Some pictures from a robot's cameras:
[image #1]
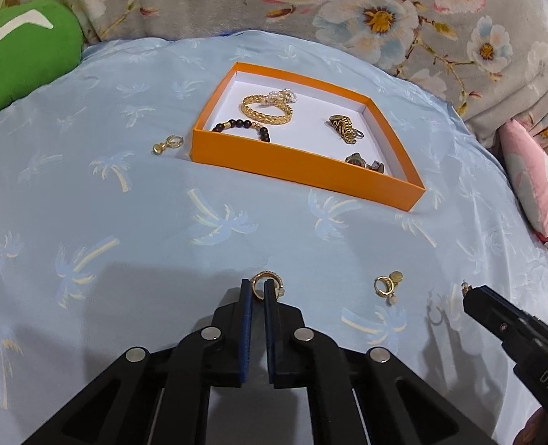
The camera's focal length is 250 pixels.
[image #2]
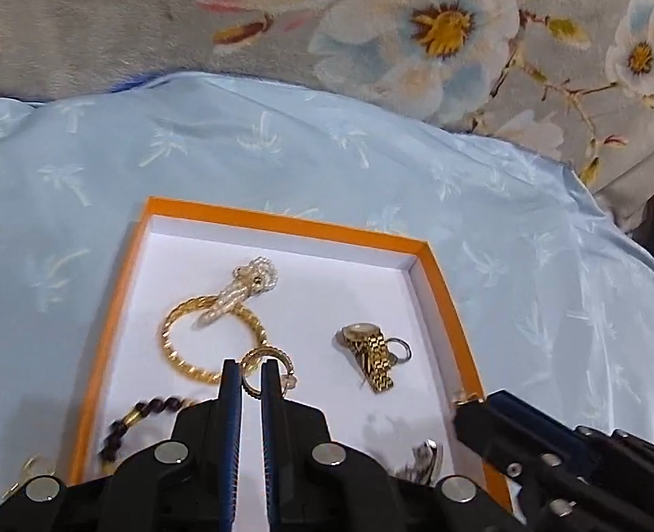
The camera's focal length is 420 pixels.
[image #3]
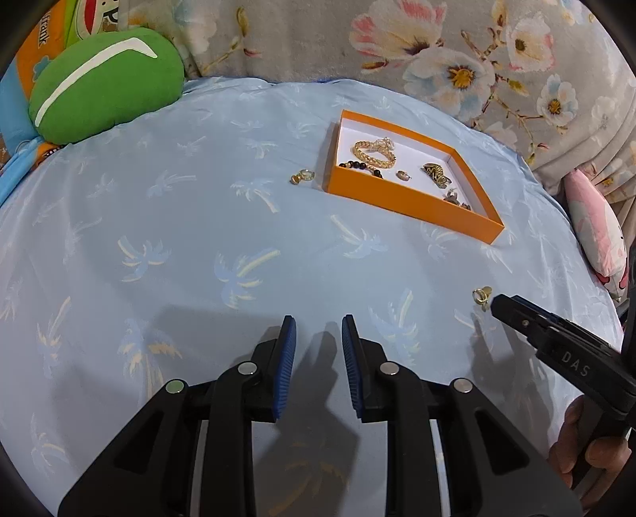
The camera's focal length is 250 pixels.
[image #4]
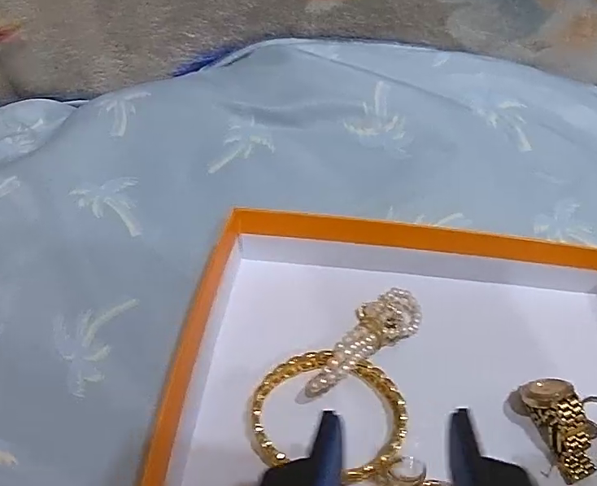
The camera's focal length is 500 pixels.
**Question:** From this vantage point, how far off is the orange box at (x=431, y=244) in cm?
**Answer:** About 23.2 cm

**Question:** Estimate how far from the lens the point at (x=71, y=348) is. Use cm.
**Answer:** About 20.8 cm

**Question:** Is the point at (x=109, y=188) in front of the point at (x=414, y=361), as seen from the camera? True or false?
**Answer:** False

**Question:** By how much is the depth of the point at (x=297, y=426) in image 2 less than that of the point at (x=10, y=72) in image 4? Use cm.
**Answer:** 25.3 cm

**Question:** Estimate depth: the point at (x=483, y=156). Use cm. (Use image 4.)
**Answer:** About 28.8 cm

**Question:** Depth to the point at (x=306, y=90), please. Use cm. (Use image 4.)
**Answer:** About 31.6 cm

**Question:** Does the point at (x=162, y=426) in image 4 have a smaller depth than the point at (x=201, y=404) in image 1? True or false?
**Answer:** False

